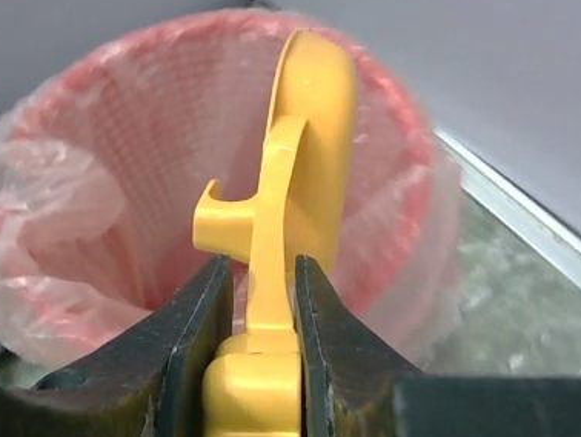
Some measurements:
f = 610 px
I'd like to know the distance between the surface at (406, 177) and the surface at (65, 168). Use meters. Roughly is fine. 0.19 m
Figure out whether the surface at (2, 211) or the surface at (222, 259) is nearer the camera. the surface at (222, 259)
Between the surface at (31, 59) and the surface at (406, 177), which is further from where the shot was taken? the surface at (31, 59)
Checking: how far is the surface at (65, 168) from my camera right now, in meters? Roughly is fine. 0.34 m
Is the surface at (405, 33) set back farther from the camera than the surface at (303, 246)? yes
